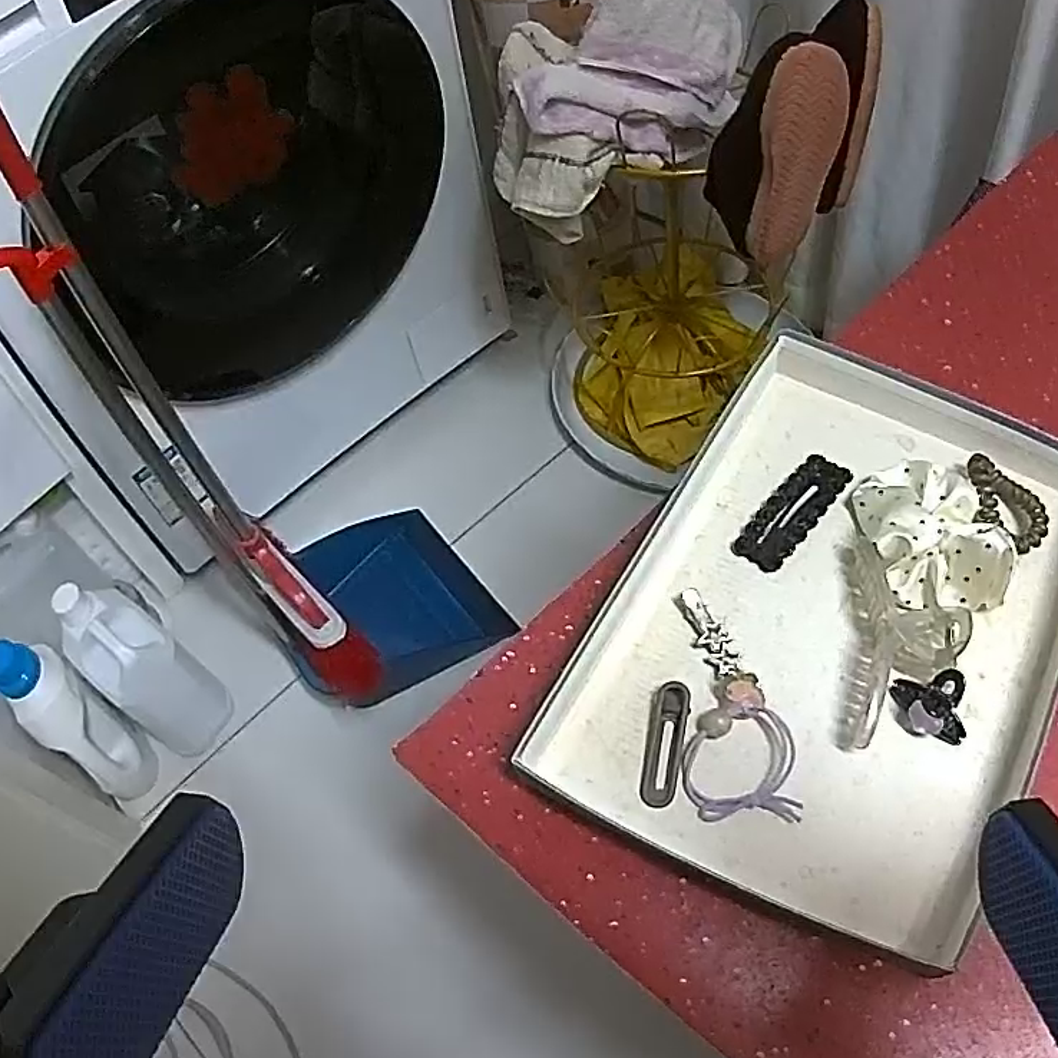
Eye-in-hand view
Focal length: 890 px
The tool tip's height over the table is 267 mm.
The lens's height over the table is 396 mm.
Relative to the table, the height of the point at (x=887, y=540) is 34 mm.
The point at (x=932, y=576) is 31 mm above the table.
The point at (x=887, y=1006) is 0 mm above the table.
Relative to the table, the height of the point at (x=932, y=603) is 20 mm.
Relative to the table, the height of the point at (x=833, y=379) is 15 mm.
